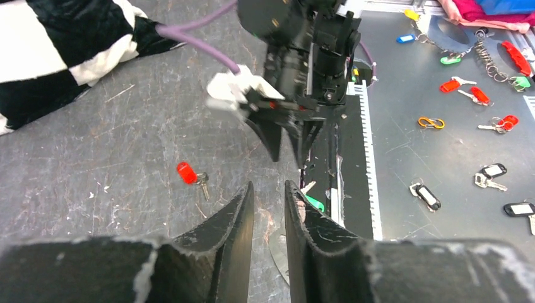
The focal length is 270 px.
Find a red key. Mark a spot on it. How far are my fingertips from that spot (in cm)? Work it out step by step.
Where the fingertips would meet: at (268, 186), depth: about 14.9 cm
Red key: at (184, 170), depth: about 47.6 cm
Ahead = object depth - fingertip depth = 47.6 - 14.9 = 32.7 cm
Right of the fingertips: about -15.1 cm
Down from the fingertips: about 1.2 cm
Total distance = sqrt(ahead^2 + right^2 + down^2) = sqrt(32.7^2 + (-15.1)^2 + 1.2^2) = 36.0 cm
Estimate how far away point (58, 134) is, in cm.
51.7
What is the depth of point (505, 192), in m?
0.465
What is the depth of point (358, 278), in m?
0.042
